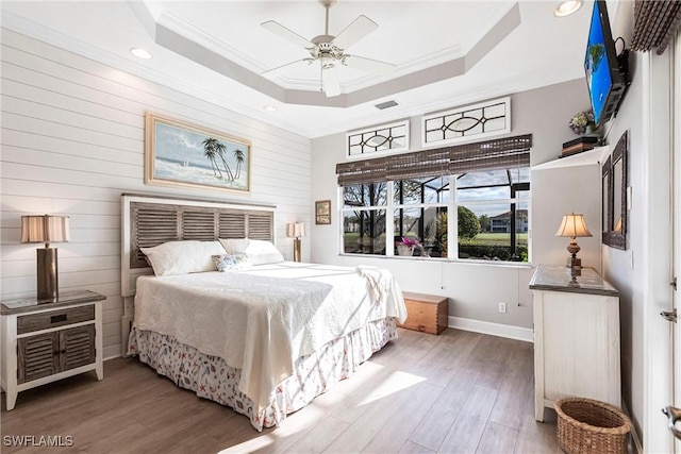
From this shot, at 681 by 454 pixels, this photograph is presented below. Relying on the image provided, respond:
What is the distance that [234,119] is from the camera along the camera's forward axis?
173 inches

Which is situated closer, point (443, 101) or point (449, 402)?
point (449, 402)

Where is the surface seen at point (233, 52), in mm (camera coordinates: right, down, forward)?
(-1157, -1888, 3465)

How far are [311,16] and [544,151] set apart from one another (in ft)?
9.25

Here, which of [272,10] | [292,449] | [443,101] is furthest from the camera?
[443,101]

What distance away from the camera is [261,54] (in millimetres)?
3504

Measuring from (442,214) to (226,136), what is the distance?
3.10 metres

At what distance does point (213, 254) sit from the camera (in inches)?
145

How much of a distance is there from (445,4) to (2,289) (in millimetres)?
4303

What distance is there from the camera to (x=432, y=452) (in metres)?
1.83

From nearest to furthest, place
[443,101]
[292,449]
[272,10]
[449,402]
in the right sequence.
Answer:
[292,449] < [449,402] < [272,10] < [443,101]

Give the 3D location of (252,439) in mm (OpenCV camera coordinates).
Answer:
(-532, 1290, 1941)

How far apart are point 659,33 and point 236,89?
147 inches

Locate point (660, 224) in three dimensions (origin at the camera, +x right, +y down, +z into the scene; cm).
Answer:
(149, -1, 149)

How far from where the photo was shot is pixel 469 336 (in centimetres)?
381

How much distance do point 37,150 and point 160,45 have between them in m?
1.40

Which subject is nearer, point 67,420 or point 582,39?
point 67,420

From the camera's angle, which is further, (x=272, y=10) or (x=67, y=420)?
(x=272, y=10)

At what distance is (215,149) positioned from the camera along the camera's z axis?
4152mm

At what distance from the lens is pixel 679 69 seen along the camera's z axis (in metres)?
1.38

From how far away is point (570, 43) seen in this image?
292 cm

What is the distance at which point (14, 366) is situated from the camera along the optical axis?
2273mm

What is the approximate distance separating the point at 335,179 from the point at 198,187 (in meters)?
2.21
